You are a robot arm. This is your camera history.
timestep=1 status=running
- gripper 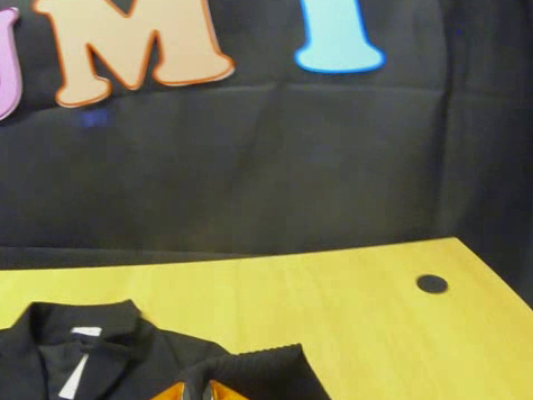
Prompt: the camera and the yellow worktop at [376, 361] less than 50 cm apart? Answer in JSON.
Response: {"value": true}

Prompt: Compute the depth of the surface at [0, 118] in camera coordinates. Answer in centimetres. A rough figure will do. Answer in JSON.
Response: {"value_cm": 69}

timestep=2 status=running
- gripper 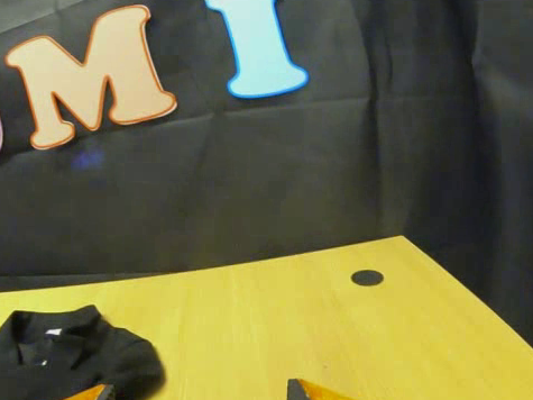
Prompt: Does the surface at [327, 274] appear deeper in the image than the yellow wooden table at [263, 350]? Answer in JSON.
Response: {"value": true}

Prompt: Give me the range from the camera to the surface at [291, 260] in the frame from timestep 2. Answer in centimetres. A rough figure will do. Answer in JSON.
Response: {"value_cm": 71}

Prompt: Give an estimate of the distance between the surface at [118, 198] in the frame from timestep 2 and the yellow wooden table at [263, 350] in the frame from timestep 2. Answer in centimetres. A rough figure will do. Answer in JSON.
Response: {"value_cm": 56}

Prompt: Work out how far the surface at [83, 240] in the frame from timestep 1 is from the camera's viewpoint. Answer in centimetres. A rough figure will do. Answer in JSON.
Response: {"value_cm": 79}

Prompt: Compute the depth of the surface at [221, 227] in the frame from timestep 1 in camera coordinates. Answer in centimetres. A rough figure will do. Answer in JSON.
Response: {"value_cm": 77}

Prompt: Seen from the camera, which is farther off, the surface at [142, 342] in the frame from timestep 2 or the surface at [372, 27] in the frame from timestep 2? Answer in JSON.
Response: {"value": "surface at [372, 27] in the frame from timestep 2"}

